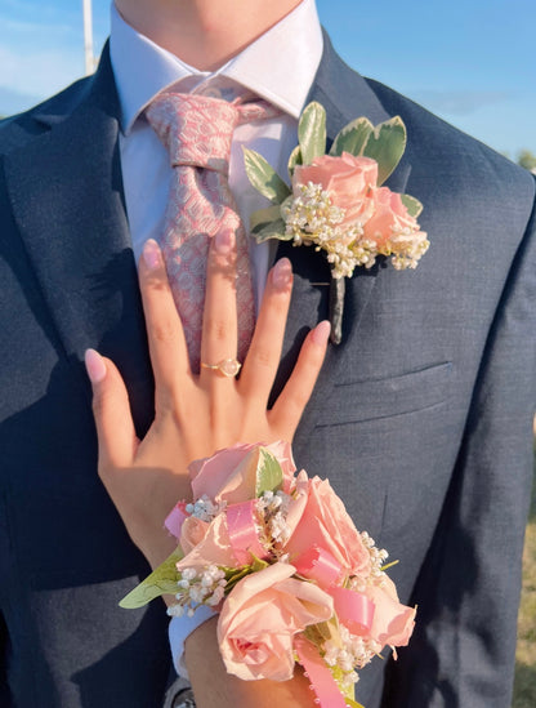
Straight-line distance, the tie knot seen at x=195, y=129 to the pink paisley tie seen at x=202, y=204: five centimetres.
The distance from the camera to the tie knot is sixty centimetres.
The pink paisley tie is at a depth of fifty-nine centimetres.
